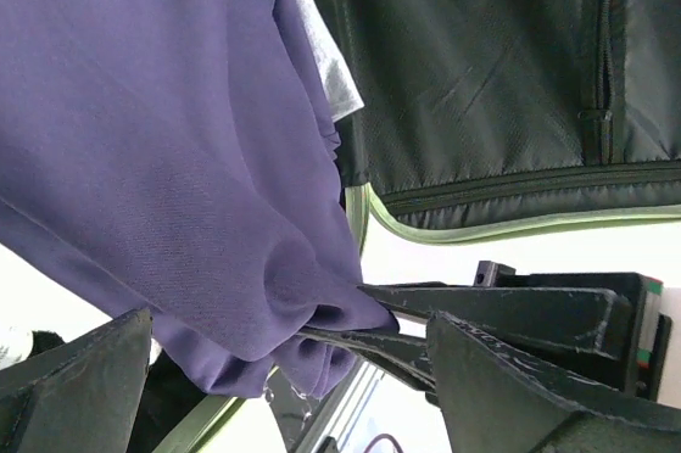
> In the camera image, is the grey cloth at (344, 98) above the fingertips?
Yes.
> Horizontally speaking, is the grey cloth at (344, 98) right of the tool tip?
Yes.
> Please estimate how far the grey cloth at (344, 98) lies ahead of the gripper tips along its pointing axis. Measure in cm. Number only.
30.4
